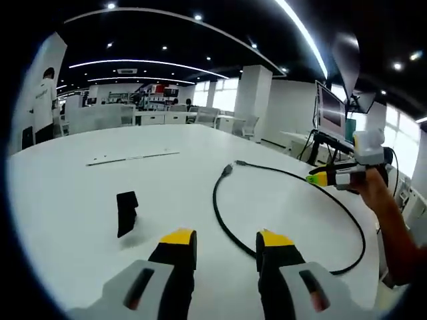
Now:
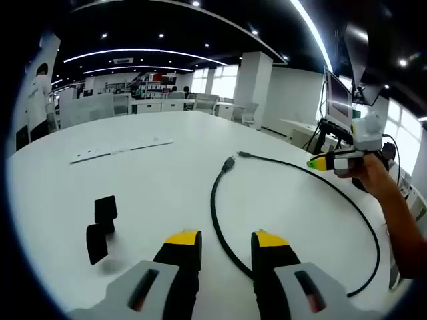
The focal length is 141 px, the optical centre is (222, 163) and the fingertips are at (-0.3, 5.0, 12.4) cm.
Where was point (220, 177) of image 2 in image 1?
[220, 181]
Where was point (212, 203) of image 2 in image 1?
[214, 203]
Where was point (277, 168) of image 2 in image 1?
[271, 175]
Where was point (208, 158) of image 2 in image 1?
[211, 166]
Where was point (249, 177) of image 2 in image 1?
[245, 182]
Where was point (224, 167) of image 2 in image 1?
[224, 173]
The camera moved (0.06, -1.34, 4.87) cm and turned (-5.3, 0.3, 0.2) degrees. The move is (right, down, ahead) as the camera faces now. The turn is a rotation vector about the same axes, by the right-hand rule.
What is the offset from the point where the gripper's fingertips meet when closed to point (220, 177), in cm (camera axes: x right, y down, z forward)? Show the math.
Same point in image 1: (220, 181)
Lens distortion: small
Without the rotation = (220, 181) rotated by (5.3, -0.3, -0.2) degrees = (219, 168)
Parallax in y = 168 - 177 = -9 px, too small to triangulate
Estimated depth ~ 22.7 cm
Right of the camera = (x - centre x) * depth / focal length = (220 - 222) * 22.7 / 141 = -0.3 cm
Down from the camera = (y - centre y) * depth / focal length = (177 - 163) * 22.7 / 141 = 2.3 cm
Offset = (right, down, depth) - fingertips = (-0.3, 2.3, 22.7) - (-0.3, 5.0, 12.4) = (0.0, -2.7, 10.3) cm
If I closed now, would that point be between the fingertips? no
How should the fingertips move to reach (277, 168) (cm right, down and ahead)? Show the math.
Same point in image 1: (271, 175)
Lens distortion: small
Without the rotation = (271, 175) rotated by (5.3, -0.3, -0.2) degrees = (270, 162)
Parallax in x = 270 - 277 = -7 px, too small to triangulate
Estimated depth ~ 30.3 cm
Right of the camera ~ 12.5 cm
Down from the camera ~ 1.0 cm
Offset = (right, down, depth) - fingertips = (12.5, 1.0, 30.3) - (-0.3, 5.0, 12.4) = (12.8, -4.0, 17.9) cm
If I closed now, would that point be between the fingertips? no
